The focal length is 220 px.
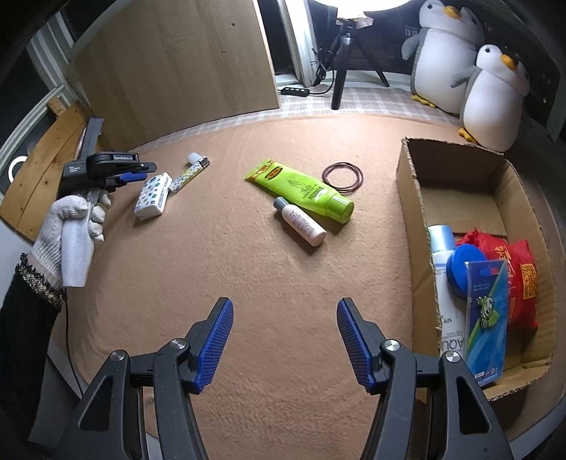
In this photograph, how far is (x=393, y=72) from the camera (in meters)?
0.361

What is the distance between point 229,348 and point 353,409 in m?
0.140

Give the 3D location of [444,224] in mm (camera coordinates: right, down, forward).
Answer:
(190, -25, 208)

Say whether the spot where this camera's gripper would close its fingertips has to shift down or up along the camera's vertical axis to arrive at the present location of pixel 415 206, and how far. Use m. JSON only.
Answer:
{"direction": "up", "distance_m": 0.073}

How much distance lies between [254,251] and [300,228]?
2.35 inches

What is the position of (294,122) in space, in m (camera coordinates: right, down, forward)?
(0.018, -0.226, 0.358)

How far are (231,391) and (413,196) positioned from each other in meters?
0.266

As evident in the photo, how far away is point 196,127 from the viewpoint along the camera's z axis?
44.6 centimetres

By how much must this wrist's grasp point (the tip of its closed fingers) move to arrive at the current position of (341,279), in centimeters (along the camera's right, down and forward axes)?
(5.7, -0.2, 8.8)

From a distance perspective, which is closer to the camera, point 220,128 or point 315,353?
point 315,353

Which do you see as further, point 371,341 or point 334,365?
point 334,365

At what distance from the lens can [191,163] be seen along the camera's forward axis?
355mm

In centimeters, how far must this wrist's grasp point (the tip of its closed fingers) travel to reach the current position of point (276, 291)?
9.8

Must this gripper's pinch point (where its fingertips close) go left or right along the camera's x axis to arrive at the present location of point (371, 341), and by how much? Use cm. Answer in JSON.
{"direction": "right", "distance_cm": 3.3}

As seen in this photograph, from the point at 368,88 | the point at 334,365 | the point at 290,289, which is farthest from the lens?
the point at 368,88

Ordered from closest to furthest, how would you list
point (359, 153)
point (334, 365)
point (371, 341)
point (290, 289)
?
point (371, 341), point (334, 365), point (290, 289), point (359, 153)

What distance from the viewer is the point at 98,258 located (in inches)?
12.64

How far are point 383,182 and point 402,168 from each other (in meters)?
0.045

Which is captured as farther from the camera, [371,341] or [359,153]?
[359,153]

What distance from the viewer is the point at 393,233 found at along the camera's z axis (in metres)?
0.226

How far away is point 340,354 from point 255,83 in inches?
18.89

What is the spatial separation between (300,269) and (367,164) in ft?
0.584

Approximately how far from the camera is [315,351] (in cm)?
19.1

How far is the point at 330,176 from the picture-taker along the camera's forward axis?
0.281 meters

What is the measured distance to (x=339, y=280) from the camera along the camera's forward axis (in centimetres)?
21.7

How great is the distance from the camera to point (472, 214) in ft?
0.664

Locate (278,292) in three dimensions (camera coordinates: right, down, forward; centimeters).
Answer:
(-0.6, 4.9, 22.5)
